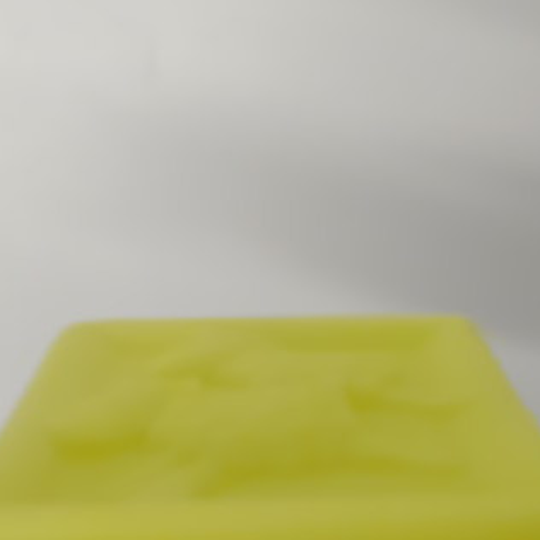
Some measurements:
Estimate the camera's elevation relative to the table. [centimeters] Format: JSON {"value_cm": 27.7}
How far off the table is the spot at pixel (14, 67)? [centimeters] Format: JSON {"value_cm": 0.0}
